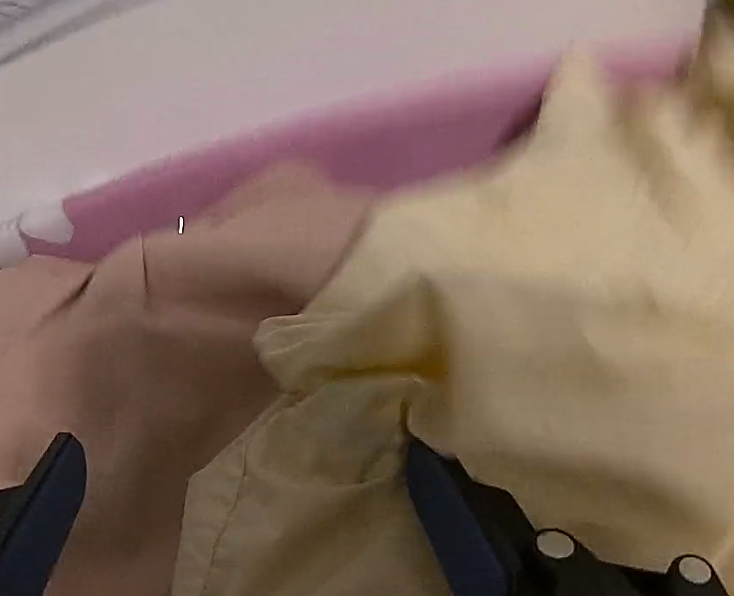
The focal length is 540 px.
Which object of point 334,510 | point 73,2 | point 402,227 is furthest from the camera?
point 73,2

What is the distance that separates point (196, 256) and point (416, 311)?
4.10 inches

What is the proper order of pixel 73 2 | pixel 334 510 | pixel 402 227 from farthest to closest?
pixel 73 2, pixel 402 227, pixel 334 510

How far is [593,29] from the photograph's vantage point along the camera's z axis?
27.7cm

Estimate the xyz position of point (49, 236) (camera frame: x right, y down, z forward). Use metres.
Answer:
(-0.202, -0.041, 0.297)

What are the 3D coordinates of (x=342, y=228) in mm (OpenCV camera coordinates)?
(-9, -27, 207)

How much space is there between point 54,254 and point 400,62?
0.808 feet

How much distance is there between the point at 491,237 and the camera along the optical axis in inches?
7.16

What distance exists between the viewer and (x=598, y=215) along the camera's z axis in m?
0.19

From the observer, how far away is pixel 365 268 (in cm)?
16.4

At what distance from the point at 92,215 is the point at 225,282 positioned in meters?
0.16

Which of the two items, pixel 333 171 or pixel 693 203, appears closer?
pixel 693 203

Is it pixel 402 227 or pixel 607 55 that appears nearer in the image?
pixel 402 227

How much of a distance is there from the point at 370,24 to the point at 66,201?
216 mm

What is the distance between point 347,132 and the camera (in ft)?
0.96

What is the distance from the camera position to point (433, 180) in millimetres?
307

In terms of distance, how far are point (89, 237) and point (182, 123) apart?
0.09 metres

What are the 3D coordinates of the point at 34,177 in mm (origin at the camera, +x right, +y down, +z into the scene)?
(-208, -79, 284)

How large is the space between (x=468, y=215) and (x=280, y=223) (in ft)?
0.25

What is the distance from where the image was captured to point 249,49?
258 millimetres

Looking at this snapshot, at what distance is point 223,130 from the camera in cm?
29.1

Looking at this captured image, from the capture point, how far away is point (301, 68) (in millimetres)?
272

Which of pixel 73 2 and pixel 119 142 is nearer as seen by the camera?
pixel 73 2
